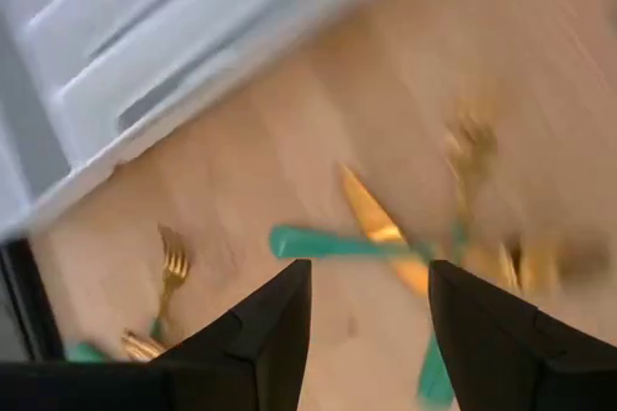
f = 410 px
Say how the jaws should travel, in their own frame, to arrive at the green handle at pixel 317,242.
25 mm to the left, then 56 mm down, then 141 mm forward.
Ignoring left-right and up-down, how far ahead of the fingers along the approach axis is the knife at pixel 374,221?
134 mm.
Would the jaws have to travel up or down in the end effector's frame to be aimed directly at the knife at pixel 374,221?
Down.
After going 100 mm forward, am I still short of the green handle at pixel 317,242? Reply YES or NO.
YES.
